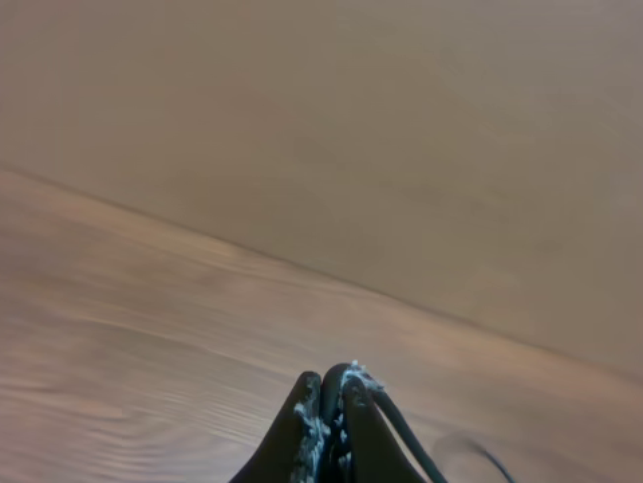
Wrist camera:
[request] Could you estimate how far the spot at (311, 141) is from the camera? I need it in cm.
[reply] 49.2 cm
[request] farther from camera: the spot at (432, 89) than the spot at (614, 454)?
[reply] no
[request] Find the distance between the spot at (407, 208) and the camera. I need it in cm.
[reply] 53.1 cm
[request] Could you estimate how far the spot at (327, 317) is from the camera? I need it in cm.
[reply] 59.7 cm
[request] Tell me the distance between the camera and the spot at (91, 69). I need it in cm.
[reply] 48.5 cm
